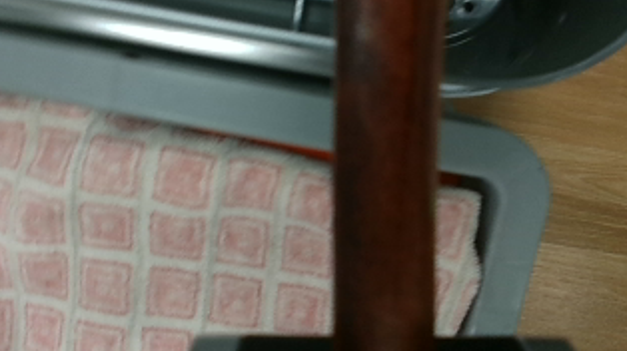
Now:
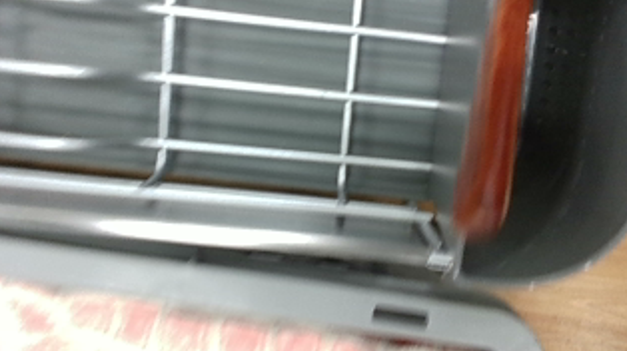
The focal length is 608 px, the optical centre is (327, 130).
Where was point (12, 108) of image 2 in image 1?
out of view
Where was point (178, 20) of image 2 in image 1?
out of view
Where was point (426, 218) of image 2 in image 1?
hidden
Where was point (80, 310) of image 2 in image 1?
out of view
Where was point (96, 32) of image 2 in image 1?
out of view
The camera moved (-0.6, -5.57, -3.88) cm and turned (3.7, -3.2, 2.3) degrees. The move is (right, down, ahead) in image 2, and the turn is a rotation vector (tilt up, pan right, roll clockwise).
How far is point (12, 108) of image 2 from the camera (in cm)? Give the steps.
Same point in image 1: out of view, so can't triangulate
Estimated depth ≈ 29.6 cm
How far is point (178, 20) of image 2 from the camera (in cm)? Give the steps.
Same point in image 1: out of view, so can't triangulate
Estimated depth ≈ 28.8 cm
